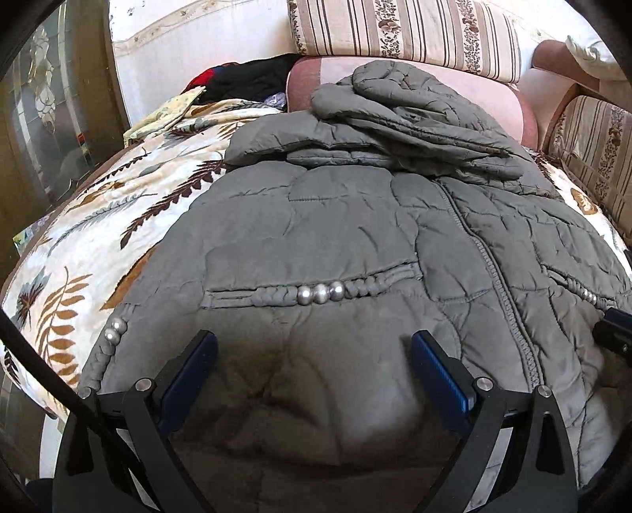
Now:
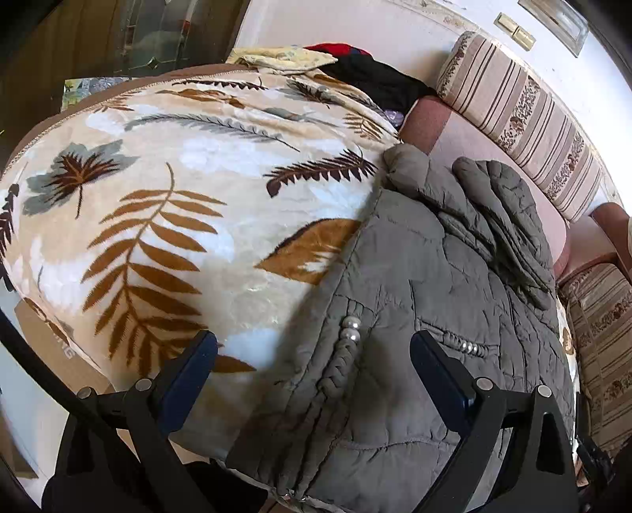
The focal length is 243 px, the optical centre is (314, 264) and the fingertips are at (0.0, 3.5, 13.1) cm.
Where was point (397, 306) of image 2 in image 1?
[175, 289]
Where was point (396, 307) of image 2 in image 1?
[173, 291]
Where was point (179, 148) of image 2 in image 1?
[74, 250]
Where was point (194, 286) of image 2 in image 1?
[73, 340]
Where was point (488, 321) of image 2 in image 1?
[372, 238]
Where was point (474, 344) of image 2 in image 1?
[333, 283]
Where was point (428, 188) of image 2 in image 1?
[256, 143]
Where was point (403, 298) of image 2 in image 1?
[189, 277]
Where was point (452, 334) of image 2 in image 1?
[271, 287]
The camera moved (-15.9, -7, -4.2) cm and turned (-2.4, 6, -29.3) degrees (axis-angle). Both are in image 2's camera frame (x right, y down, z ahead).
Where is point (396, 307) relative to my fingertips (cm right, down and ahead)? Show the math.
Match in image 1: (173, 291)
Lens distortion: too large to triangulate
Depth by eye ~ 16.8 cm
Right of the camera ~ 6.0 cm
Down from the camera ~ 3.2 cm
From the fingertips = (right, down, depth) - fingertips = (6.0, 3.2, 16.8) - (0.0, 3.5, 13.1) = (6.0, -0.3, 3.7) cm
Between the fingers? no
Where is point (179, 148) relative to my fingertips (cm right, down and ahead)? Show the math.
Match in image 1: (74, 250)
Lens distortion: too large to triangulate
Depth by eye ~ 22.1 cm
Right of the camera ~ -15.2 cm
Down from the camera ~ -13.1 cm
From the fingertips = (right, down, depth) - fingertips = (-15.2, -13.1, 22.1) - (0.0, 3.5, 13.1) = (-15.2, -16.6, 9.0) cm
Between the fingers? no
